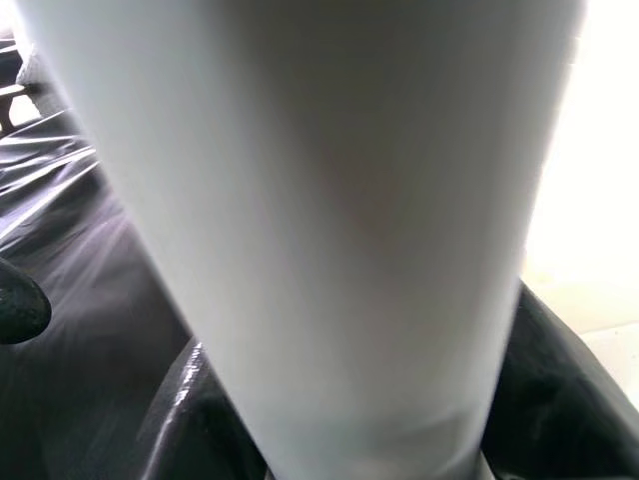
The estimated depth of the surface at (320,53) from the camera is 1.6 inches.
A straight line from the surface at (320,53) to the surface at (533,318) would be 2.0 inches long.
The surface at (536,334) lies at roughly 2.4 inches from the camera.
